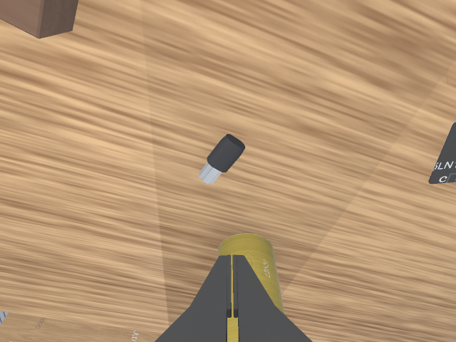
tool tip to the plug (metres):
0.08
approach-axis distance from the fingertips to the spot at (53, 61) (metres):
0.09
the spot at (403, 76) left/right from fingers (metres; count left as positive):
-0.10
the spot at (53, 61) lateral offset from jaws (metres; count left as positive):
+0.10
measured depth of the spot at (403, 76) (metres):
0.15
the spot at (52, 241) approach depth from fingertips (metres):
0.08
